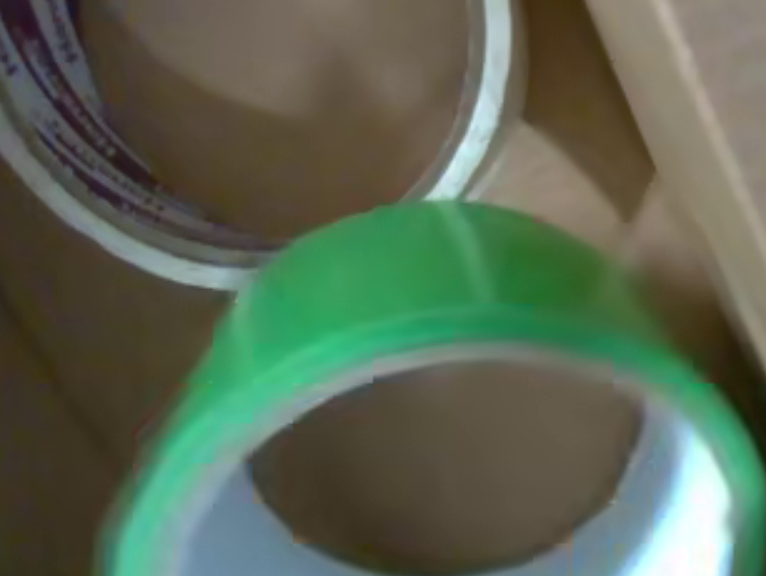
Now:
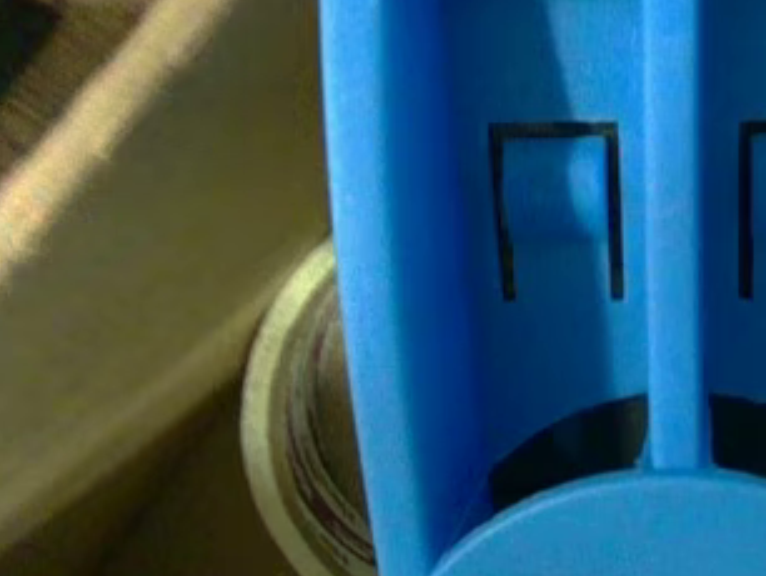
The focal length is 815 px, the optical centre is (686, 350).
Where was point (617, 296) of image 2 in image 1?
out of view
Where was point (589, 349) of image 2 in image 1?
out of view
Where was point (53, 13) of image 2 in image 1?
out of view
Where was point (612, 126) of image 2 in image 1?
out of view
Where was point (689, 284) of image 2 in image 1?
out of view
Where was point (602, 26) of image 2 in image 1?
out of view
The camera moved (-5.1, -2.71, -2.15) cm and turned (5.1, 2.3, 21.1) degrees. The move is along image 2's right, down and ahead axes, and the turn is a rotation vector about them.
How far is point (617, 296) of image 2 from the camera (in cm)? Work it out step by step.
Same point in image 1: out of view, so can't triangulate
Depth by eye ≈ 7.1 cm
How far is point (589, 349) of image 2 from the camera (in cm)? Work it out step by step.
Same point in image 1: out of view, so can't triangulate
Depth by eye ≈ 7.2 cm
